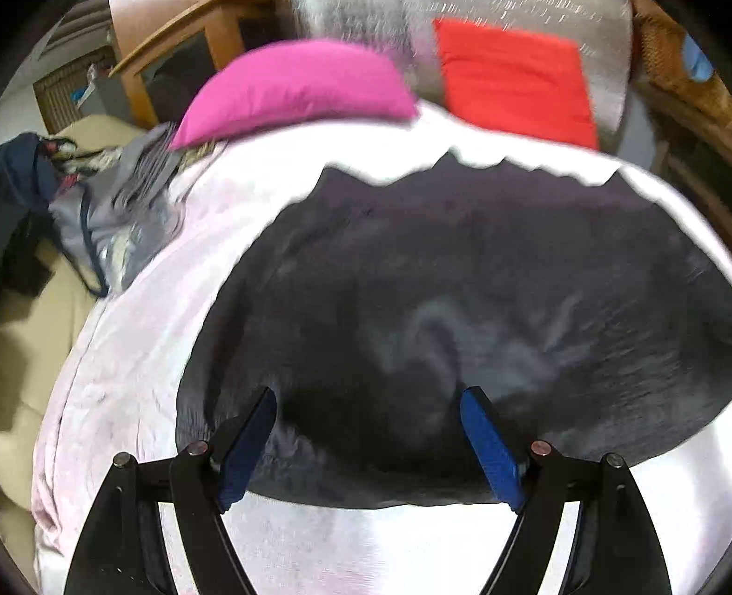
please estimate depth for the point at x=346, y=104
31.9 cm

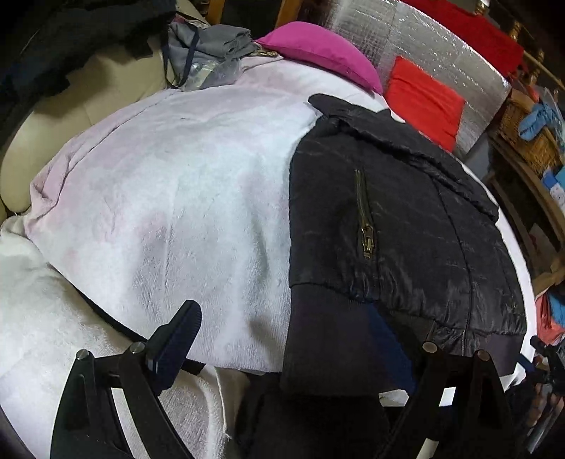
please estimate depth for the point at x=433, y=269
18.5 cm

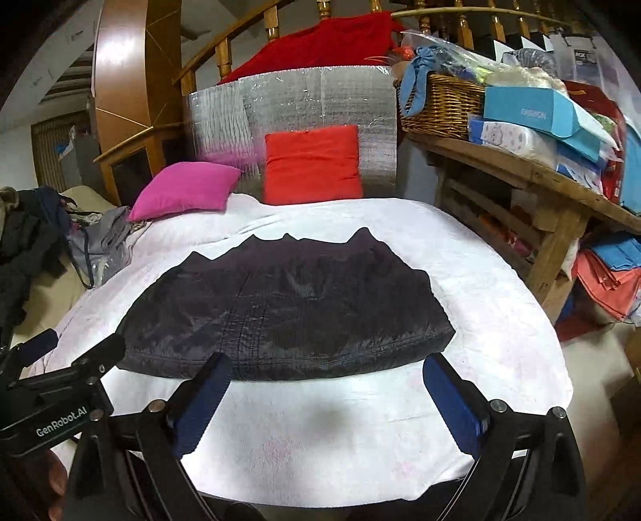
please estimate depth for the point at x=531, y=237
53.0 cm

